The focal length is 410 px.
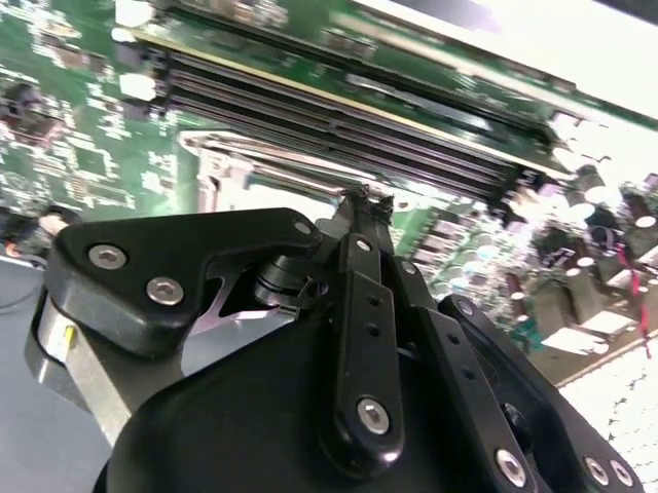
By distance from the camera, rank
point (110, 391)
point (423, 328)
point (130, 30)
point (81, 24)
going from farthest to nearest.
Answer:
point (81, 24) > point (130, 30) > point (423, 328) > point (110, 391)

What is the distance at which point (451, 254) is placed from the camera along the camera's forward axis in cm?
20.2

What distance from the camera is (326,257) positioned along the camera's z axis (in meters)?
0.119

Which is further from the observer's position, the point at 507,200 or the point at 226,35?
the point at 507,200

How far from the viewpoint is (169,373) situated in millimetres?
71

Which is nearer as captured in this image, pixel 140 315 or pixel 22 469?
pixel 140 315

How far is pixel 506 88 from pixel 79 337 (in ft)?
0.456

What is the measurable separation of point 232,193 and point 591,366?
19.2cm

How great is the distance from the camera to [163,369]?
7.1cm

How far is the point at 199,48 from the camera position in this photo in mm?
108

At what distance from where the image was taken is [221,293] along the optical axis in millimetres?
96

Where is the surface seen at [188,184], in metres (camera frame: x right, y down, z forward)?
(-0.064, -0.028, 0.187)

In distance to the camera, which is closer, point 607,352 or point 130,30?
point 130,30

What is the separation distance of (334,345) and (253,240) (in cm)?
3.4

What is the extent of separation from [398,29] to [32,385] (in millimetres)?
233

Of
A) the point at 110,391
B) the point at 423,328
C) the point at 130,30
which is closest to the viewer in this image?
the point at 110,391

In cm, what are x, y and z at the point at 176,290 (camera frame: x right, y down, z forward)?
(-2.7, 0.8, 7.4)

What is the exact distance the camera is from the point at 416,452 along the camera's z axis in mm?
68

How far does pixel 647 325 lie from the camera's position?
17.6 cm

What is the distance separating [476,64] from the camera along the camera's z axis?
0.427ft

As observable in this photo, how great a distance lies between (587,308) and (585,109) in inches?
3.77

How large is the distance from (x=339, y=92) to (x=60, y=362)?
93 millimetres

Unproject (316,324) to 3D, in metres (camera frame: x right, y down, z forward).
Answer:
(-0.002, 0.017, 0.086)
